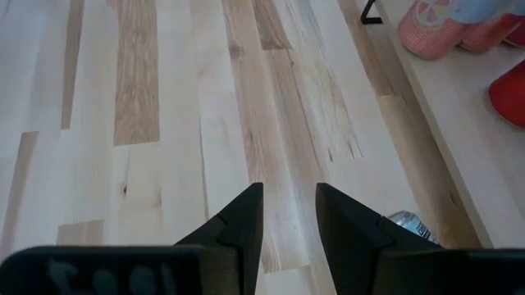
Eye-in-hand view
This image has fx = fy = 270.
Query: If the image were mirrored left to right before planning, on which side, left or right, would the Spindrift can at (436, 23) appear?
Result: left
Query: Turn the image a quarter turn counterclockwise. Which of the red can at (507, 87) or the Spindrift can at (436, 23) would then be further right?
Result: the red can
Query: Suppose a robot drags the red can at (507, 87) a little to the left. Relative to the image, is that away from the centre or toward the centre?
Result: toward the centre
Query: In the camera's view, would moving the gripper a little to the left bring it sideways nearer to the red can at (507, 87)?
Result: no
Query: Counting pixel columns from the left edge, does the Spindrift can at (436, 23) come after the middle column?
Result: yes
